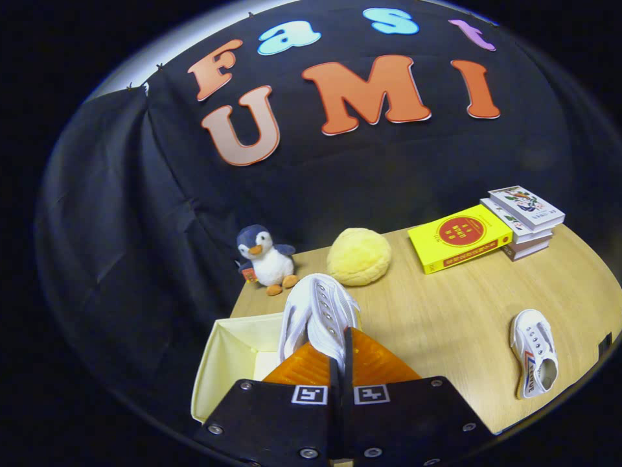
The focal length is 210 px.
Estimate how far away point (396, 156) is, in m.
0.610
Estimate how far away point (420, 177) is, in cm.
64.0
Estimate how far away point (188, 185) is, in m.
0.736
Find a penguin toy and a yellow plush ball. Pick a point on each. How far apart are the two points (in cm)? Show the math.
Penguin toy: at (271, 261), depth ≈ 56.0 cm
Yellow plush ball: at (361, 248), depth ≈ 47.8 cm
Difference across the image ≈ 24.0 cm
Depth difference = 56.0 - 47.8 = 8.2 cm
Total distance = sqrt(difference across the image^2 + depth difference^2) = sqrt(24.0^2 + 8.2^2) = 25.4 cm
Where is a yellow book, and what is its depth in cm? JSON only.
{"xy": [470, 232], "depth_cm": 47.4}
